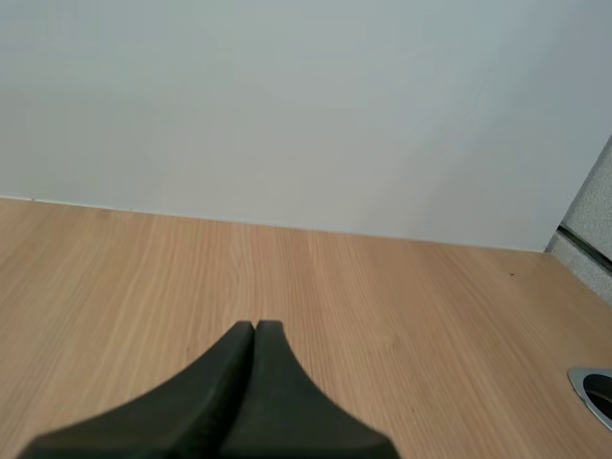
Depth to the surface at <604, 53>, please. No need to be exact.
Roughly 16 inches

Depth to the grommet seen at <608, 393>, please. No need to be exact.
Roughly 13 inches

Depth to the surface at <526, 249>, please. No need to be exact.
Roughly 21 inches

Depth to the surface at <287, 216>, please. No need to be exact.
Roughly 18 inches

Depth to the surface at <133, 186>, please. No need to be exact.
Roughly 16 inches

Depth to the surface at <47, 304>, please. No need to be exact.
Roughly 12 inches

